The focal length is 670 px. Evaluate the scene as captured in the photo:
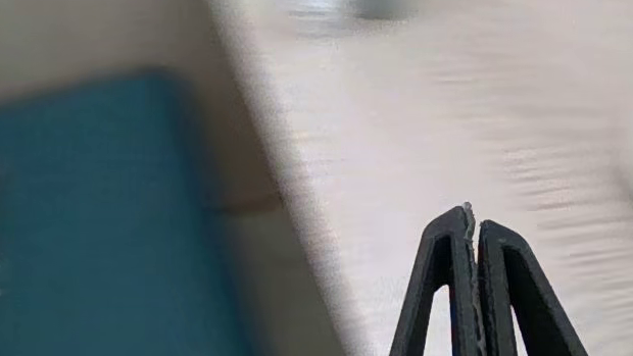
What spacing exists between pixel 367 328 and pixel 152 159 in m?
0.763

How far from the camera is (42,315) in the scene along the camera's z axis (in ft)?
3.116

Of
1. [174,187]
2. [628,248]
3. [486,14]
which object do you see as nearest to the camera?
[628,248]

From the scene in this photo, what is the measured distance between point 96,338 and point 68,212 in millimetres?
269

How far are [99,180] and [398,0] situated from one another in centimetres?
60.0

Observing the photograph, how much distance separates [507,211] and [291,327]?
86.8 centimetres

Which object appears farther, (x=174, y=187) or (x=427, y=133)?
(x=174, y=187)

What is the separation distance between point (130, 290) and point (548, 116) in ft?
2.031

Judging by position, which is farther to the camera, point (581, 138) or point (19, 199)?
point (19, 199)

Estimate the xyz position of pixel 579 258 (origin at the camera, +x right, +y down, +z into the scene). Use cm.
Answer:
(22.3, 6.7, 53.5)

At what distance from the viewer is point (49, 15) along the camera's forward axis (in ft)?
4.147

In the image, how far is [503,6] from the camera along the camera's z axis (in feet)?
2.851

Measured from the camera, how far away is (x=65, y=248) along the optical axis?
104.6cm

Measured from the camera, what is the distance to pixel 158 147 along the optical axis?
1209mm

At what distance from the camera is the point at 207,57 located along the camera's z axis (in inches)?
54.82

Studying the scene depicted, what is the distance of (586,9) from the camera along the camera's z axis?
33.20 inches

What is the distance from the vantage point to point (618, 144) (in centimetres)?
63.7

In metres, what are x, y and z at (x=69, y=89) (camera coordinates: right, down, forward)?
(-0.459, -0.162, 1.357)

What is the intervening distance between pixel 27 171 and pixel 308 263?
60.3 cm

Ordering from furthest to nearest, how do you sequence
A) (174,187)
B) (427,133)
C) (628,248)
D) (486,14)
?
(174,187)
(486,14)
(427,133)
(628,248)

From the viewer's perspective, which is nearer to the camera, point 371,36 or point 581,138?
point 581,138

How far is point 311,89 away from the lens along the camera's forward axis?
77.1 cm

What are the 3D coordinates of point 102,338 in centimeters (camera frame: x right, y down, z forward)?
(-28.2, 21.5, 90.7)
